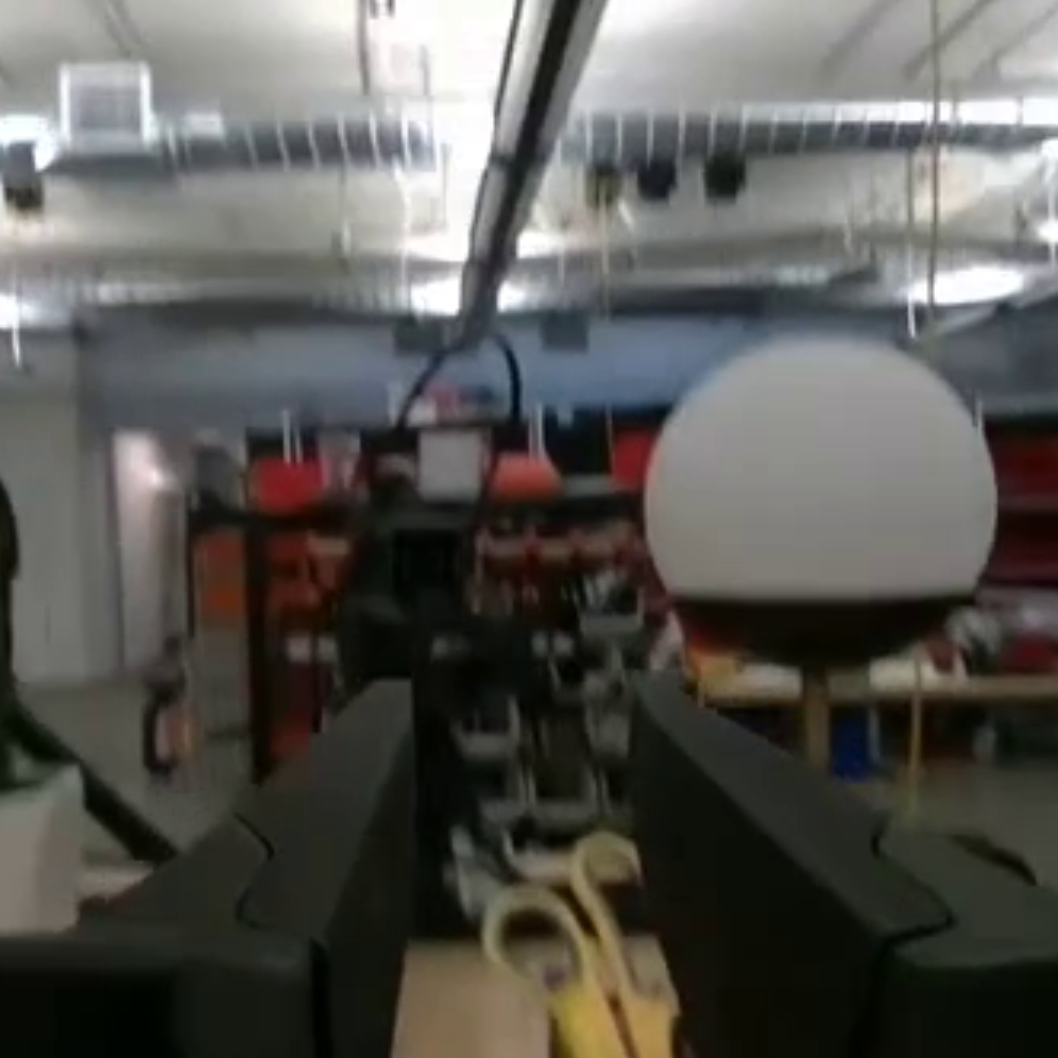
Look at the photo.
1. right or left: where does the white lamp globe have to go to get to the yellow-handled scissors?
Left
2. I'm curious, is the white lamp globe narrower than 10 centimetres?
No
3. The yellow-handled scissors remains still. In the picture, must the white lamp globe travel down or up to get to it?
Down
